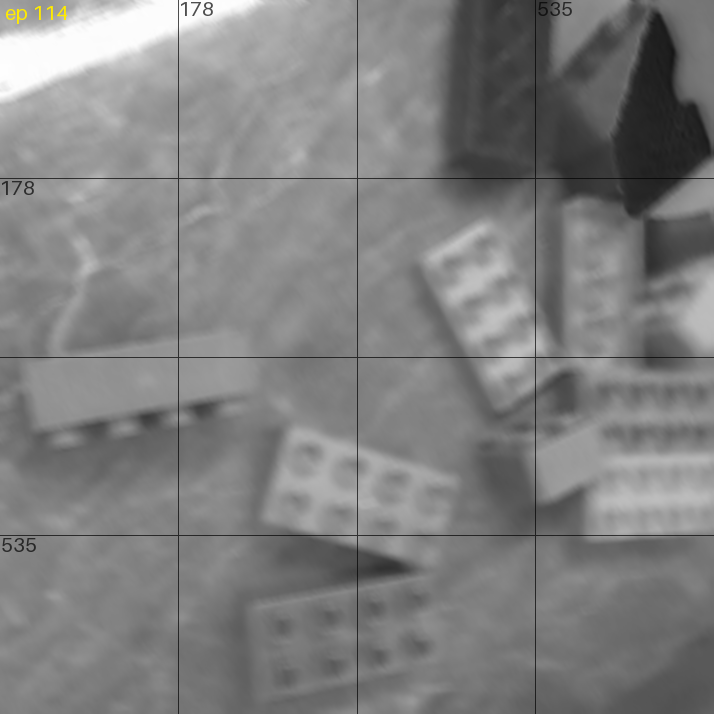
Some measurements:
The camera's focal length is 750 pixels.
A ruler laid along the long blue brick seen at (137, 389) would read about 64 mm.
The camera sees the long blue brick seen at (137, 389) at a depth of 211 mm.
